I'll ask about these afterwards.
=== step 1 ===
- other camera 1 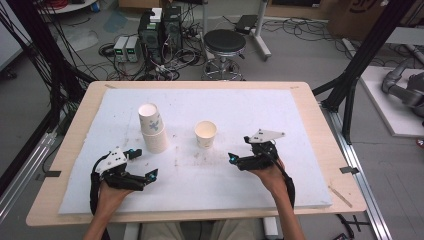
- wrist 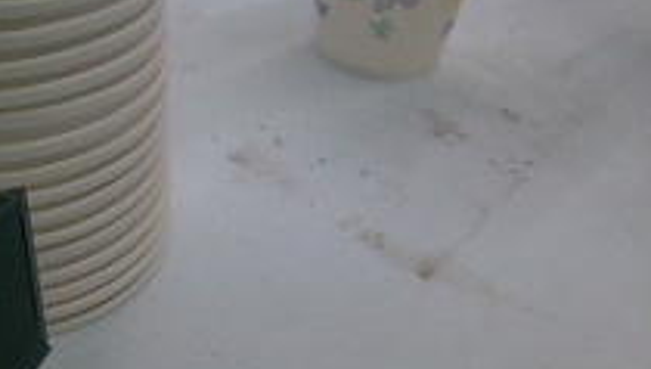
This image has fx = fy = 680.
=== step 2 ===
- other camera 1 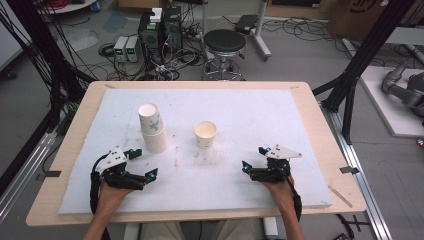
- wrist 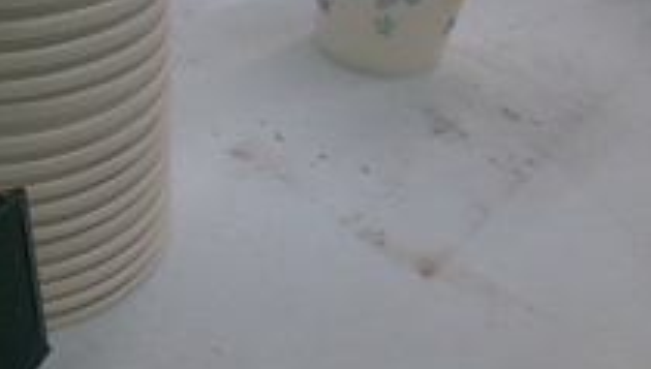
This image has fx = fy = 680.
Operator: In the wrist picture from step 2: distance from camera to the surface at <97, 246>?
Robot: 0.145 meters.
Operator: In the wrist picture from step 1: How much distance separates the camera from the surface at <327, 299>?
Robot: 0.170 meters.
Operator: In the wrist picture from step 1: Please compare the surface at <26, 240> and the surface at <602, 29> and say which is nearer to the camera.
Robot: The surface at <26, 240>.
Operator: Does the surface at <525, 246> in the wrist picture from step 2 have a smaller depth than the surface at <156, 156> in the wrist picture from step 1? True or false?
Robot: False.
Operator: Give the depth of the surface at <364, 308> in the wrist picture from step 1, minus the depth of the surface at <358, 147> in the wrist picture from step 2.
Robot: -0.056 meters.
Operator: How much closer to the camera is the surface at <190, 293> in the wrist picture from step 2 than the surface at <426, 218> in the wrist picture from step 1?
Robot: 0.040 meters.
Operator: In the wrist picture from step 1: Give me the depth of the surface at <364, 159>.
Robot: 0.223 meters.
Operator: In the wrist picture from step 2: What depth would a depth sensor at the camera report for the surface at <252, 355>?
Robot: 0.151 meters.
